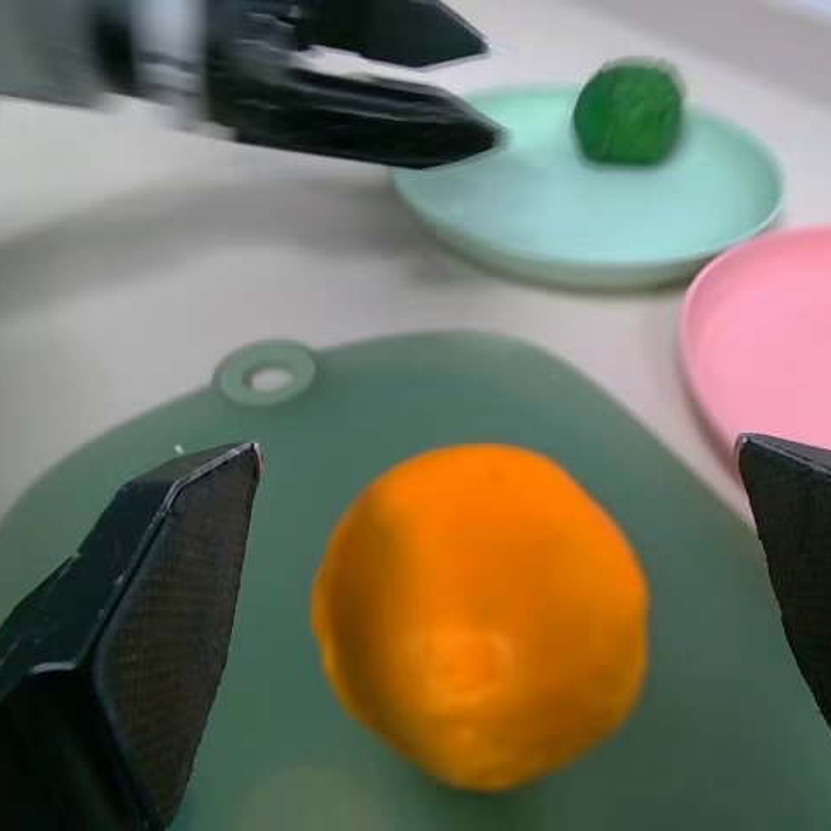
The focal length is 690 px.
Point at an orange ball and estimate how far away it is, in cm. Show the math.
Pixel: (480, 589)
Edges: (361, 495), (604, 738)
Size in the image = √((604 - 361)² + (738 - 495)²) = 344 px
Physical size ≈ 6.3 cm
Depth = focal length × physical size / size in the image = 690 × 6.3 / 344 = 12.6 cm
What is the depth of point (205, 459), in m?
0.085
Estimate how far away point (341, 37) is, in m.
0.275
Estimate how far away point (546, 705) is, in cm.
11.5
